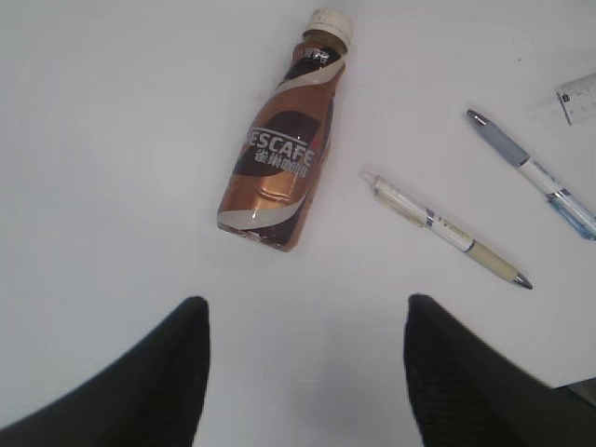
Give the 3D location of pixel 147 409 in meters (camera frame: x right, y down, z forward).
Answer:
(-0.025, 0.034, 0.077)

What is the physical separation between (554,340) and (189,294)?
0.904ft

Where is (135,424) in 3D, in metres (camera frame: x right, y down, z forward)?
(-0.025, 0.034, 0.072)

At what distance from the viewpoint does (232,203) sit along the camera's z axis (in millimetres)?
293

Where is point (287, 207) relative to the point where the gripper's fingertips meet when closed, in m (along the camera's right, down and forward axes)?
(-0.010, -0.032, 0.170)

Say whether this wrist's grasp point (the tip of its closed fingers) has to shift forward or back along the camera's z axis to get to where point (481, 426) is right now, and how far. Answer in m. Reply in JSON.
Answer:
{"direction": "back", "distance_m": 0.047}

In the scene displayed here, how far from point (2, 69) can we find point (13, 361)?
8.59 inches

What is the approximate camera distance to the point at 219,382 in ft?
1.119

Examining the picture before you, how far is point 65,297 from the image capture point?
342mm

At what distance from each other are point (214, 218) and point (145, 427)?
27.4cm

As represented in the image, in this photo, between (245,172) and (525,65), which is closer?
(245,172)

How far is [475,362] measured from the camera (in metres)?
0.085

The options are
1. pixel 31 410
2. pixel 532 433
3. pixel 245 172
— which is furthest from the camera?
pixel 31 410

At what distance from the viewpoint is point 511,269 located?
33.9 centimetres

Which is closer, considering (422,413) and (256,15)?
(422,413)

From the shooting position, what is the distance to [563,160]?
353 mm

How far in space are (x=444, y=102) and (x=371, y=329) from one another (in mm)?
181

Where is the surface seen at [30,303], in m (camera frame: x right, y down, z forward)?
(-0.198, 0.070, 0.341)

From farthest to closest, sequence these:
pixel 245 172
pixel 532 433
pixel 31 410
1. pixel 31 410
2. pixel 245 172
3. pixel 532 433

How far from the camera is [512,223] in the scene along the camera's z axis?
0.350 meters

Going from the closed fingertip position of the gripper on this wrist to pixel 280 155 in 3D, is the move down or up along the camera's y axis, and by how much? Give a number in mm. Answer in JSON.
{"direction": "up", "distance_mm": 65}

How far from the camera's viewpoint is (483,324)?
0.346 metres

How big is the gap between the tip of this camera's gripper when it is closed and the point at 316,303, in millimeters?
228

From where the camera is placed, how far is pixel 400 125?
0.353 meters

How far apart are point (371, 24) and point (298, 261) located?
19.1cm

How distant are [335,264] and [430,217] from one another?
7.8 centimetres
